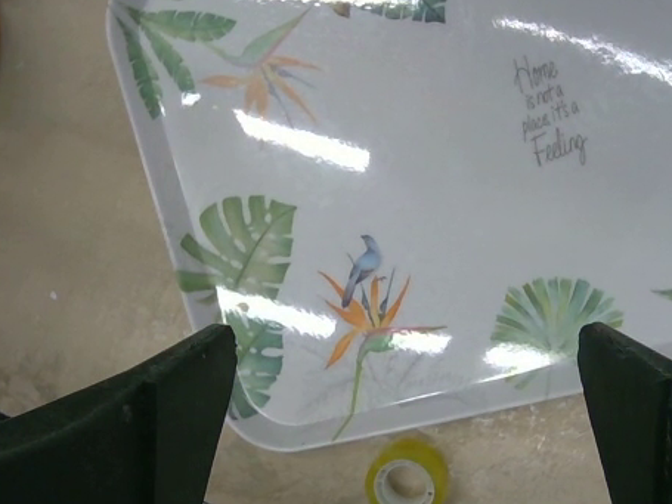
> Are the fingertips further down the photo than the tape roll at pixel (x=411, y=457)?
No.
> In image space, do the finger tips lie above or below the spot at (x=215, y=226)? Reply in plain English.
The finger tips appear below the spot at (x=215, y=226) in the 2D image.
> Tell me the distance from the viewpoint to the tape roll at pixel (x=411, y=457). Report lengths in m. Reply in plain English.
0.336 m, roughly.
